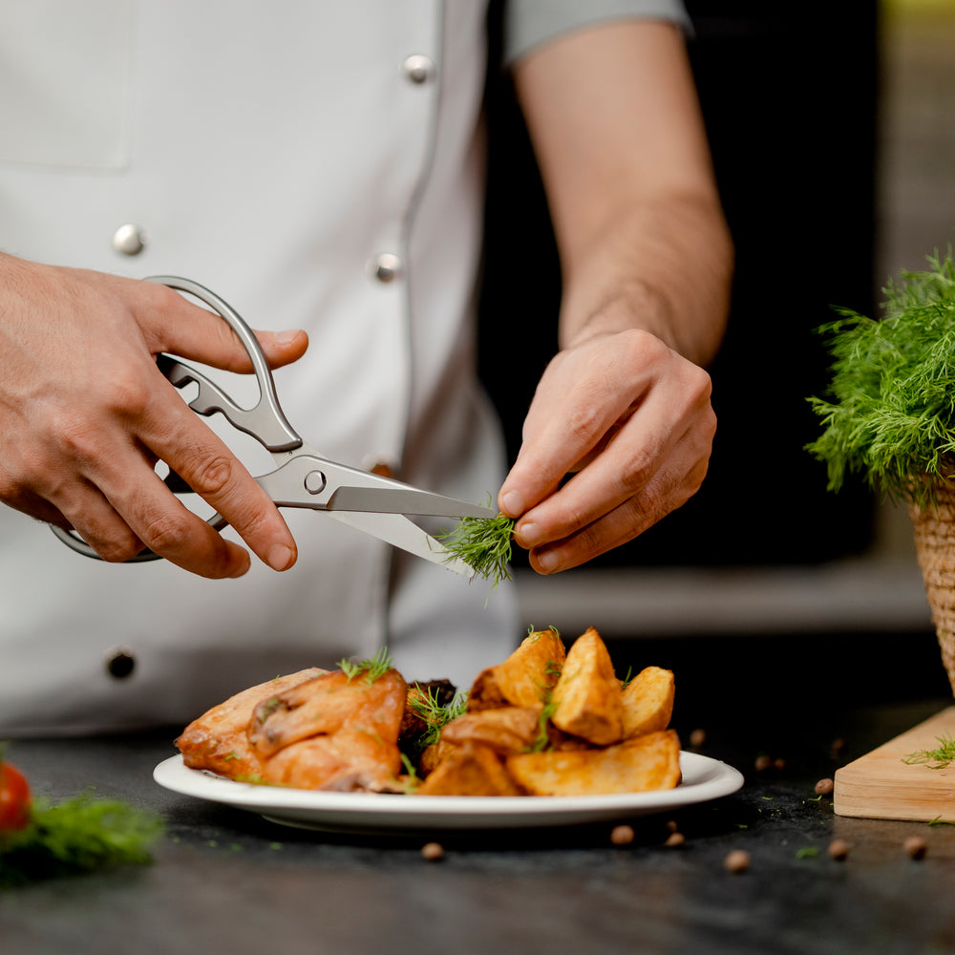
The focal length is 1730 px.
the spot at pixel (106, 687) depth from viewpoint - 1054 millimeters.
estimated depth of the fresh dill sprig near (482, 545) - 864 millimeters.
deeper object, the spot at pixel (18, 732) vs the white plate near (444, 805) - The spot at pixel (18, 732).
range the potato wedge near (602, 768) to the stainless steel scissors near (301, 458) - 224 millimeters.
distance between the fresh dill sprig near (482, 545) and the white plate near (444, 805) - 179 millimeters.
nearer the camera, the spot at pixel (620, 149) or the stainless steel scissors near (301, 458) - The stainless steel scissors near (301, 458).
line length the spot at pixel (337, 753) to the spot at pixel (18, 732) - 359 millimeters.
